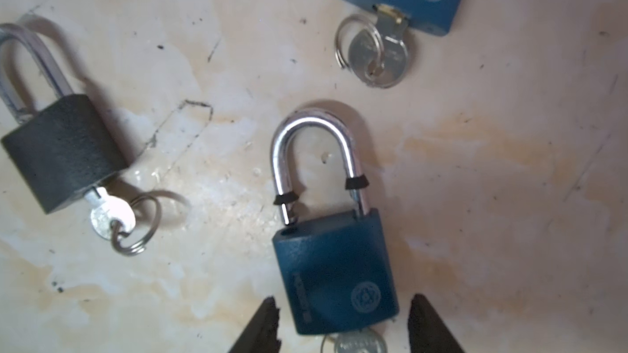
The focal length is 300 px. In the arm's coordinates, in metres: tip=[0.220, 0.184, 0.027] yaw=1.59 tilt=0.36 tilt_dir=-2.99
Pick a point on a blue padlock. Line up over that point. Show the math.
Blue padlock: at (335, 279)
Spot straight below the gripper: (338, 312)
Error right in the image ≈ -0.001 m
Error up in the image ≈ 0.011 m
Image right, in the arm's axes = (cos(yaw), sin(yaw)) = (cos(1.59), sin(1.59)) = (-0.019, 1.000)
Image up, in the arm's axes = (-sin(yaw), cos(yaw)) = (-1.000, -0.019)
Move = error right × image right + error up × image up = -0.001 × (-0.019, 1.000) + 0.011 × (-1.000, -0.019) = (-0.011, -0.001) m
Goal = tip + move = (0.220, 0.184) + (-0.011, -0.001) = (0.209, 0.183) m
Length of the move = √((-0.011)² + (-0.001)²) = 0.011 m
Lined up to begin with (within 0.02 m)? 0.011 < 0.02, so yes
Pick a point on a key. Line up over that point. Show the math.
Key: at (360, 348)
Spot straight below the gripper: (338, 312)
Error right in the image ≈ 0.008 m
Error up in the image ≈ -0.022 m
Image right, in the arm's axes = (cos(yaw), sin(yaw)) = (cos(1.59), sin(1.59)) = (-0.019, 1.000)
Image up, in the arm's axes = (-sin(yaw), cos(yaw)) = (-1.000, -0.019)
Move = error right × image right + error up × image up = 0.008 × (-0.019, 1.000) + (-0.022) × (-1.000, -0.019) = (0.022, 0.008) m
Goal = tip + move = (0.220, 0.184) + (0.022, 0.008) = (0.242, 0.192) m
Length of the move = √(0.022² + 0.008²) = 0.023 m
Lined up to begin with (within 0.02 m)? 0.023 ≥ 0.02, so no
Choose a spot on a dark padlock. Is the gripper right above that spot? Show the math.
Dark padlock: at (62, 161)
Spot straight below the gripper: (338, 312)
Error right in the image ≈ -0.091 m
Error up in the image ≈ 0.046 m
Image right, in the arm's axes = (cos(yaw), sin(yaw)) = (cos(1.59), sin(1.59)) = (-0.019, 1.000)
Image up, in the arm's axes = (-sin(yaw), cos(yaw)) = (-1.000, -0.019)
Move = error right × image right + error up × image up = -0.091 × (-0.019, 1.000) + 0.046 × (-1.000, -0.019) = (-0.044, -0.092) m
Goal = tip + move = (0.220, 0.184) + (-0.044, -0.092) = (0.176, 0.092) m
Length of the move = √((-0.044)² + (-0.092)²) = 0.102 m
Lined up (within 0.02 m)? 0.102 ≥ 0.02, so no
